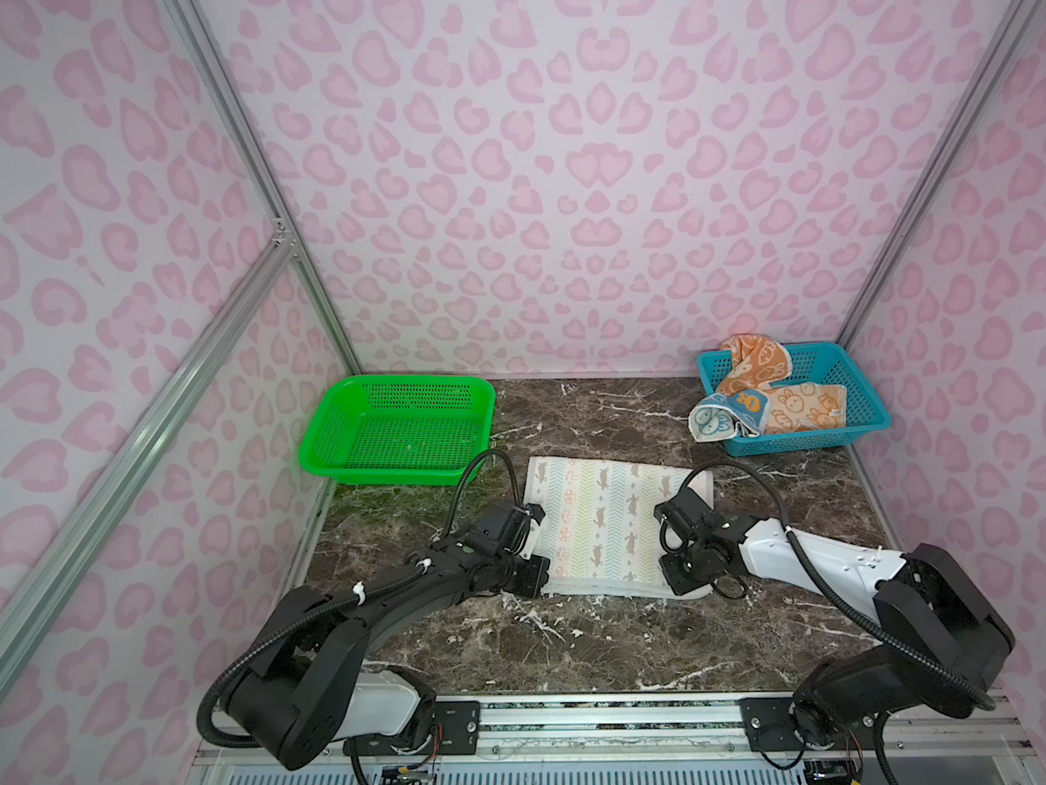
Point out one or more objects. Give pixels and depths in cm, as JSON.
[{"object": "aluminium frame diagonal bar", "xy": [242, 307], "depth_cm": 79.2}, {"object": "orange patterned towel", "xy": [751, 366], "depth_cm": 111.7}, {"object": "blue patterned towel", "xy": [716, 417], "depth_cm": 100.0}, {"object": "teal plastic basket", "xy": [834, 362], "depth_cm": 115.2}, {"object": "green plastic basket", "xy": [385, 430], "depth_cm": 111.8}]
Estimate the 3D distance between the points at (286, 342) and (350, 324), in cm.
18.7
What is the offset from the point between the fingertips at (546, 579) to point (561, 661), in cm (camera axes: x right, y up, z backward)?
2.8, -11.7, 5.7
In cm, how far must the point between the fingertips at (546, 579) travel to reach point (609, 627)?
13.6
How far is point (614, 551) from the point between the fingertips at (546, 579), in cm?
14.2
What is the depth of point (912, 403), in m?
0.98
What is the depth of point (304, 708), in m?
0.42
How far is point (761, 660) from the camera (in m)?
0.81
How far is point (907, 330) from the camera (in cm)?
99.2
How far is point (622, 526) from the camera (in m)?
0.96
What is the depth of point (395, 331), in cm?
116.3
